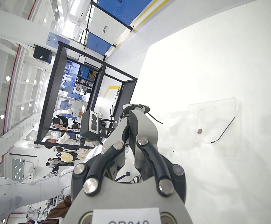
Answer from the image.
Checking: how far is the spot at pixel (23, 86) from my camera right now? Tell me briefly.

Its depth is about 11.8 ft.

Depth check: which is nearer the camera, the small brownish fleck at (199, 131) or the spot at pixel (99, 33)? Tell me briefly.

The small brownish fleck at (199, 131), by the look of it.

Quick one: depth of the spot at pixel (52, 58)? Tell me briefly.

The spot at pixel (52, 58) sits about 10.1 ft away.

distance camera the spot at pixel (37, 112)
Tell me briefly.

It's 14.1 ft away.

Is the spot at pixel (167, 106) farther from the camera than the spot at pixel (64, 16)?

No.

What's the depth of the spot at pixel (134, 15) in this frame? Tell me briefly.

7.6 ft from the camera.

